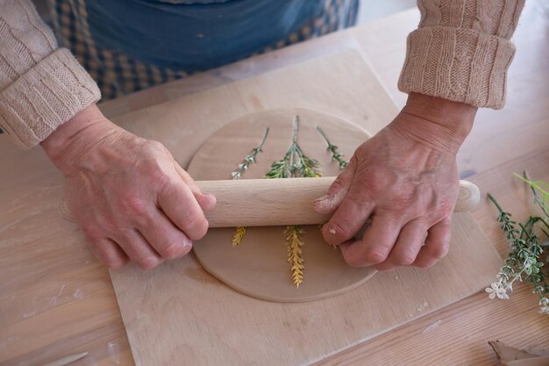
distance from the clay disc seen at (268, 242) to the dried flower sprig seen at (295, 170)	8.8 cm
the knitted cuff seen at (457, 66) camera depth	73.1 cm
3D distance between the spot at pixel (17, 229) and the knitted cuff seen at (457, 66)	46.7 cm
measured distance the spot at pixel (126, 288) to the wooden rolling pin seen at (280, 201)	17.1 cm
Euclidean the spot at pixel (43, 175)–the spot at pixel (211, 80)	22.8 cm
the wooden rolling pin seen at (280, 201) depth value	75.7 cm
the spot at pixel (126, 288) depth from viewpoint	75.8 cm
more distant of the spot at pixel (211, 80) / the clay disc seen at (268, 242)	the spot at pixel (211, 80)
